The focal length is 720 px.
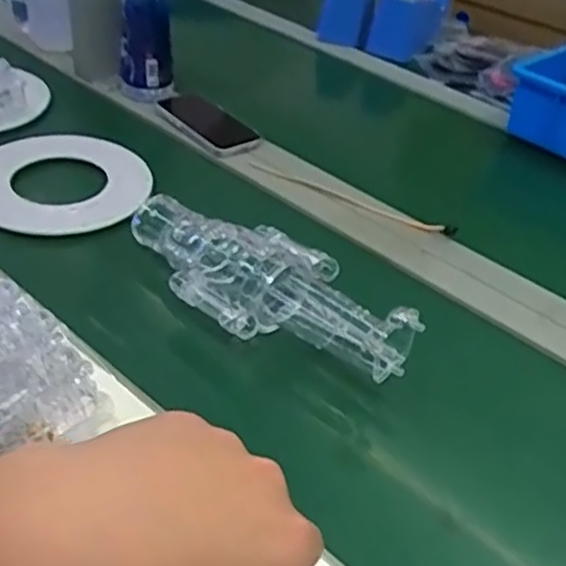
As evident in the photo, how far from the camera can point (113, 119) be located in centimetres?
90.4

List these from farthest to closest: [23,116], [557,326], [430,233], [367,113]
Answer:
[367,113], [23,116], [430,233], [557,326]

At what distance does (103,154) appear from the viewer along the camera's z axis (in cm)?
85.3

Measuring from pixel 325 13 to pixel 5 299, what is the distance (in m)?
0.82

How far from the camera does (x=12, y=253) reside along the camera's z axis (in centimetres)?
71.1

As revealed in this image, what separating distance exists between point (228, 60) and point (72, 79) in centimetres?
26.9

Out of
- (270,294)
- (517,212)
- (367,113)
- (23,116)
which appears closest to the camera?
(270,294)

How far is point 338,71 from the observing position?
123.7cm

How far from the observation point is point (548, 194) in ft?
3.40

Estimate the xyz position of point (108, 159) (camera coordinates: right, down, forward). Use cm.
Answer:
(-20.6, -14.6, 84.4)

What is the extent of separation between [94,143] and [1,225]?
19.6 centimetres

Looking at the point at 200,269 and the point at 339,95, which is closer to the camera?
the point at 200,269

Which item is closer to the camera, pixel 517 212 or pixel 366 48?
pixel 517 212

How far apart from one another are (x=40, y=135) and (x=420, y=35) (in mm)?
665

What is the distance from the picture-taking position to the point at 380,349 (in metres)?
0.55

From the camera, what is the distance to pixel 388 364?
0.58 m

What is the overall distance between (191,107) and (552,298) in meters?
0.53

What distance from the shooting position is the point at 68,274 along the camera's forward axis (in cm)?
70.5

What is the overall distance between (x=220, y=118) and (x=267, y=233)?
342 millimetres

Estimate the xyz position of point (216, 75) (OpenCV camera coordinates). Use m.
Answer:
(-0.111, -0.344, 1.191)

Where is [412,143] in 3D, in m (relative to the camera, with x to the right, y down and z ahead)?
(0.248, -0.267, 1.373)

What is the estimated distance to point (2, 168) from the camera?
0.79 m
